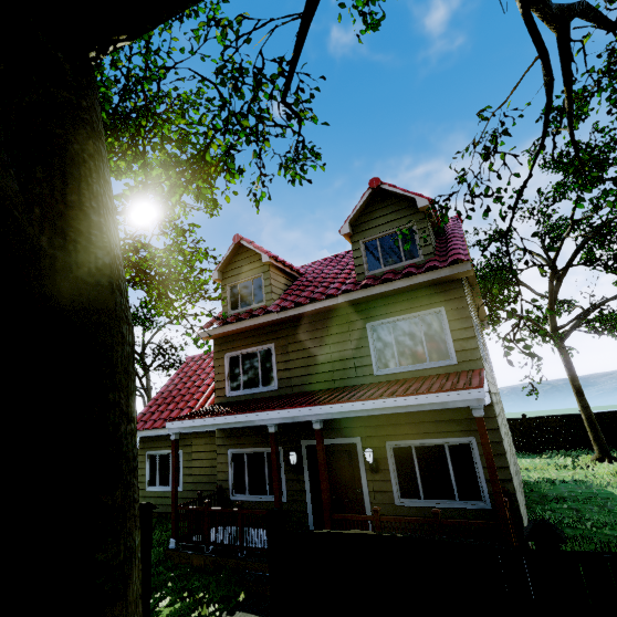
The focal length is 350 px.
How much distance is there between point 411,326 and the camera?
9.16 metres

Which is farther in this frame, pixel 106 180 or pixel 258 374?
pixel 258 374

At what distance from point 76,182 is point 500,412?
37.9 ft

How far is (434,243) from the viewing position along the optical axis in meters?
9.80

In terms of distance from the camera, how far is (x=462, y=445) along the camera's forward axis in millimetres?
8120

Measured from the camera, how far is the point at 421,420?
855cm

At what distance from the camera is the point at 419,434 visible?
8.53 meters

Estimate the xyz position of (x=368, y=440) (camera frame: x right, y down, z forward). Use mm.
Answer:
(1499, 3317, 9042)

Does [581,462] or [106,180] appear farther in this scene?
[581,462]

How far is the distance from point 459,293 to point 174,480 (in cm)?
881

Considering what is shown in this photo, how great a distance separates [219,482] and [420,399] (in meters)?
7.37

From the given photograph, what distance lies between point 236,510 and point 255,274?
271 inches

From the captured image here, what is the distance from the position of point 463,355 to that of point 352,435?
340 centimetres

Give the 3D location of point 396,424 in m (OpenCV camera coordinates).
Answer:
(2.13, 2.82, 8.82)

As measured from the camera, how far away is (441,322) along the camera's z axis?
884cm

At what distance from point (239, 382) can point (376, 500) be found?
5220mm

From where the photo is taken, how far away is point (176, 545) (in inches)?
353

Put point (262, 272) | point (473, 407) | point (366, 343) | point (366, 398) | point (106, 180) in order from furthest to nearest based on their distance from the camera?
point (262, 272)
point (366, 343)
point (366, 398)
point (473, 407)
point (106, 180)

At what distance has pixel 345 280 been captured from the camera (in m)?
10.7

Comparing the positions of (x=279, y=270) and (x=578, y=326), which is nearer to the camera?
(x=279, y=270)

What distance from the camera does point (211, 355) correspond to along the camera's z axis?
16.7 meters

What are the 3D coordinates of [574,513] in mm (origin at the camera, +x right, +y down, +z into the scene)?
(7160, 5534, 10035)

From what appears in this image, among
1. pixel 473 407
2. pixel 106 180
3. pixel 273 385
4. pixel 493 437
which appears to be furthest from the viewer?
pixel 273 385
